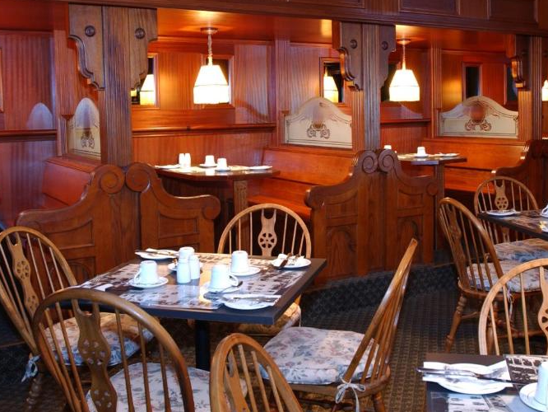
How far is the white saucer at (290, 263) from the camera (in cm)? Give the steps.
Edges: (271, 264), (311, 262)
Real size ≈ 17.7 cm
Apparent size = √((311 − 271)² + (264 − 262)²) = 40 px
Focal length ≈ 640 px
Distance from the camera = focal length × real size ÷ apparent size = 640 × 17.7 ÷ 40 = 283.2 cm
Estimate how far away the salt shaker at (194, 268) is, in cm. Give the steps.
Edges: (194, 253), (196, 279)
Real size ≈ 10.9 cm
Apparent size = √((196 − 194)² + (279 − 253)²) = 26 px
Distance from the camera = focal length × real size ÷ apparent size = 640 × 10.9 ÷ 26 = 268.3 cm
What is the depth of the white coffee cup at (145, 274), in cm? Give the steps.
Edges: (132, 279), (159, 279)
Real size ≈ 10.9 cm
Apparent size = 159 − 132 = 27 px
Distance from the camera = focal length × real size ÷ apparent size = 640 × 10.9 ÷ 27 = 258.4 cm
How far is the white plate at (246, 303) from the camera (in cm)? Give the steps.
Edges: (221, 302), (278, 300)
Real size ≈ 20.4 cm
Apparent size = √((278 − 221)² + (302 − 300)²) = 57 px
Distance from the camera = focal length × real size ÷ apparent size = 640 × 20.4 ÷ 57 = 229.1 cm
